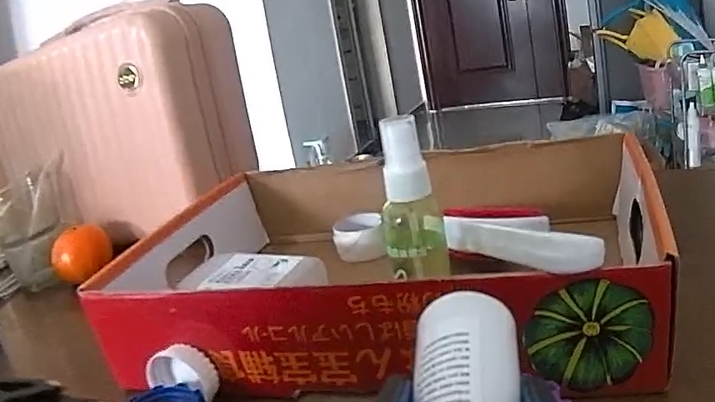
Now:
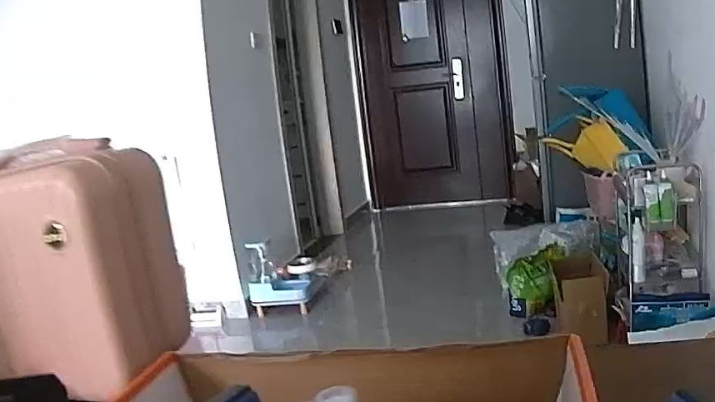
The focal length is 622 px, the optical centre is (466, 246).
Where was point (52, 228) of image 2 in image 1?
[126, 71]
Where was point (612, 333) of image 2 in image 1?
hidden
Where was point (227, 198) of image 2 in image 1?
[283, 98]
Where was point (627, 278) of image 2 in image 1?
[682, 163]
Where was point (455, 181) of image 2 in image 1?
[510, 80]
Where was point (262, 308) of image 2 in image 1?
hidden
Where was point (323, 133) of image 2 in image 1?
[377, 35]
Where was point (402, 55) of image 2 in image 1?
out of view
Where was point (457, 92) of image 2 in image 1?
out of view
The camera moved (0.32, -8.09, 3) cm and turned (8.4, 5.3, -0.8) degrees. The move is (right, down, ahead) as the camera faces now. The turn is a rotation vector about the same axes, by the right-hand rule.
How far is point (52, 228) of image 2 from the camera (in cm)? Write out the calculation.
Same point in image 1: (126, 71)
Lens distortion: too large to triangulate
Estimated depth ≈ 46.4 cm
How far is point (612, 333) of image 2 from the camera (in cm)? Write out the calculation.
Same point in image 1: hidden, so can't triangulate
Estimated depth ≈ 226.4 cm
